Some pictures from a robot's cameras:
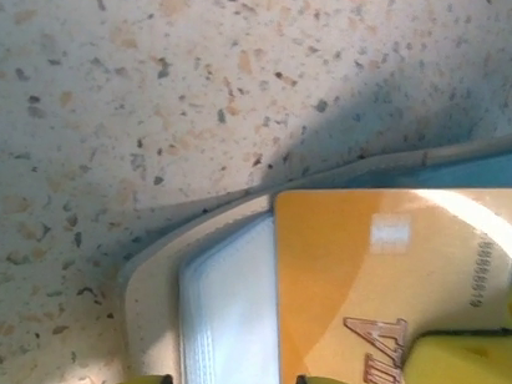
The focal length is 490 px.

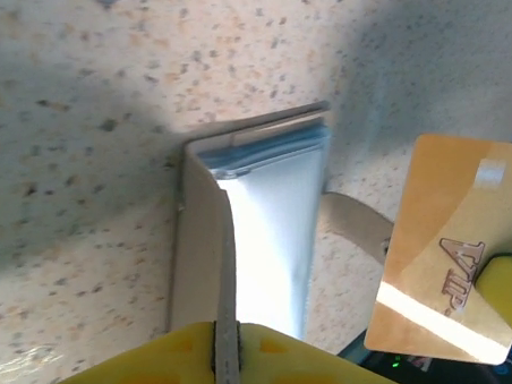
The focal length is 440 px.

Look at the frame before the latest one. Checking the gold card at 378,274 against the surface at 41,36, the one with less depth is the surface at 41,36.
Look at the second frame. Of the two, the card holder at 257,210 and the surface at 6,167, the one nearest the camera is the surface at 6,167.
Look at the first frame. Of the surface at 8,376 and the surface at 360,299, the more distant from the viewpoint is the surface at 360,299.
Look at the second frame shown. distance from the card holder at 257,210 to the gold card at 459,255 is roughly seven centimetres
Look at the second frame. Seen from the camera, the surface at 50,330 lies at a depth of eleven centimetres.
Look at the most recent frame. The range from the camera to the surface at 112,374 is seven centimetres.
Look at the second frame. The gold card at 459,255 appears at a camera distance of sixteen centimetres.
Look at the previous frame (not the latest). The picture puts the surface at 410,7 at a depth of thirteen centimetres.
